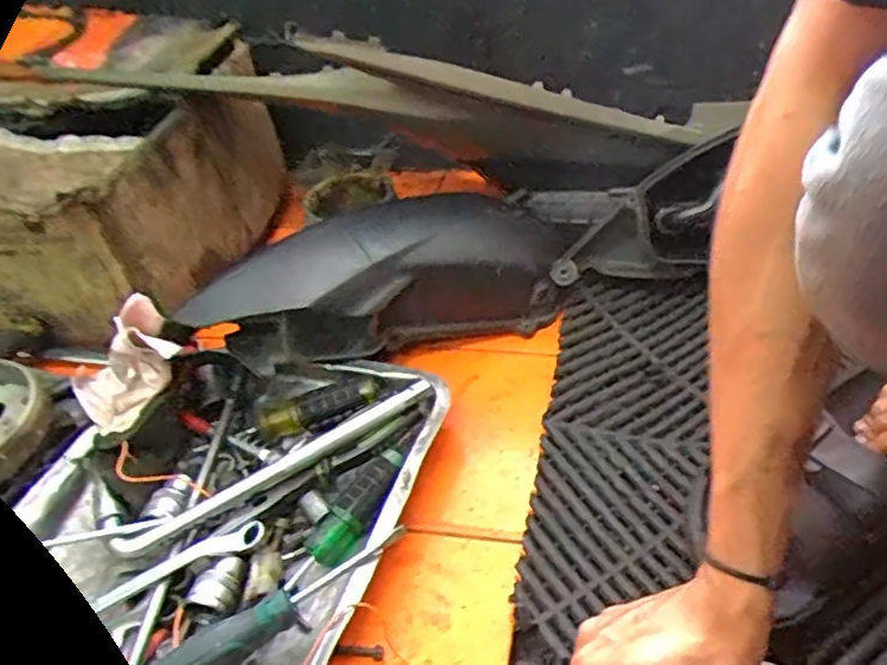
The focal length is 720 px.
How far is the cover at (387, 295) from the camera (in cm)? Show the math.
Opposite edges: (174, 313), (564, 249)
Real span ≈ 37.7 cm
Span in pixels = √((564 − 174)² + (313 − 249)²) = 395 px
Depth = focal length × real span / span in pixels = 720 × 37.7 / 395 = 68.7 cm
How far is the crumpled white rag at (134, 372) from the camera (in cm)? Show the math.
Opposite edges: (162, 315), (95, 425)
Real span ≈ 10.8 cm
Span in pixels = √((162 − 95)² + (425 − 315)²) = 129 px
Depth = focal length × real span / span in pixels = 720 × 10.8 / 129 = 60.3 cm
